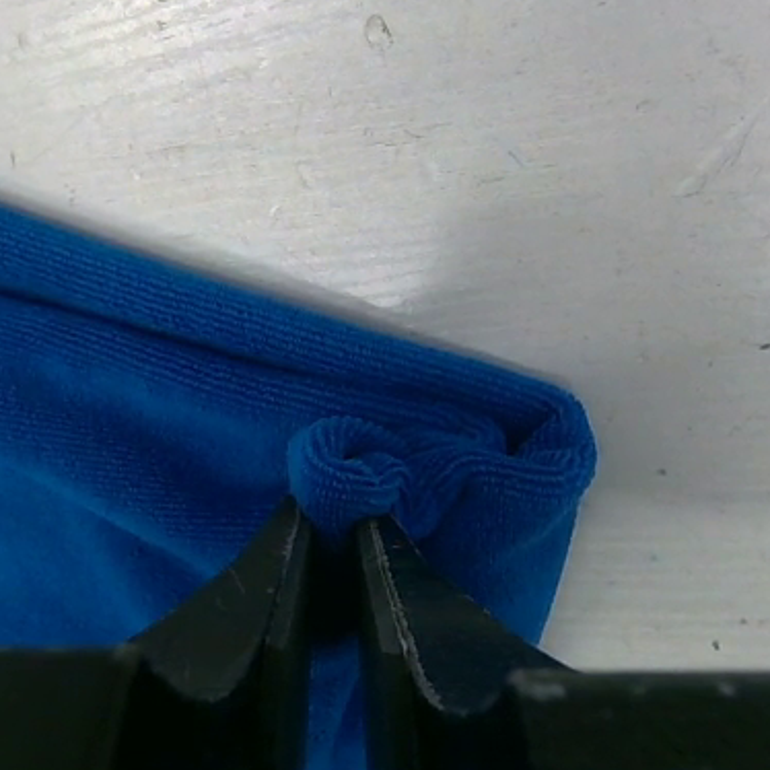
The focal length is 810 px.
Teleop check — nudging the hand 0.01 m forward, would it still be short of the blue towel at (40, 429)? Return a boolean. True
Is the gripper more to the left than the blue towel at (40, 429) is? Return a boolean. False
